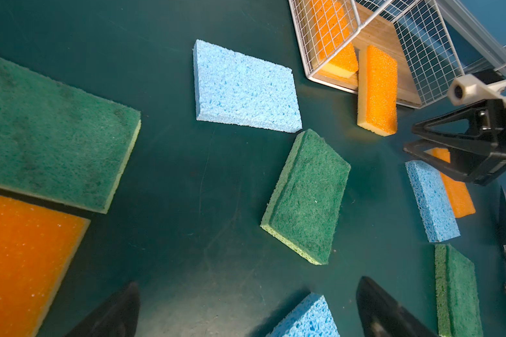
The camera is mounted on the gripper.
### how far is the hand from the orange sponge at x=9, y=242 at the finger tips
about 12.6 centimetres

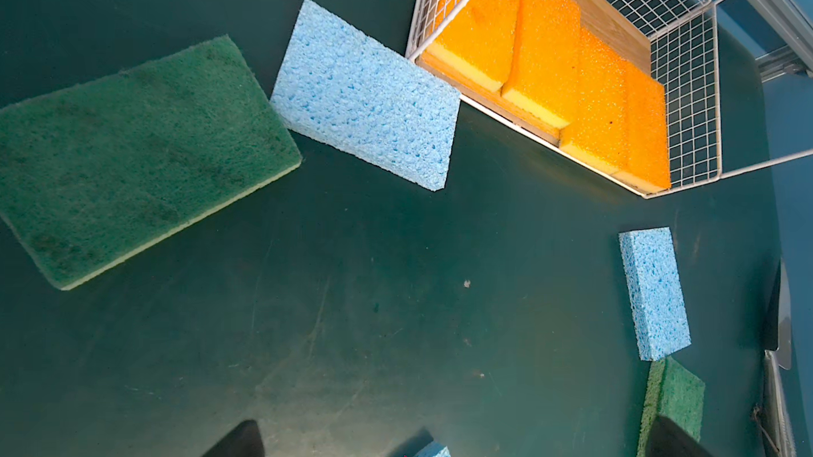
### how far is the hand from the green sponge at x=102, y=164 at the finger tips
about 18.2 centimetres

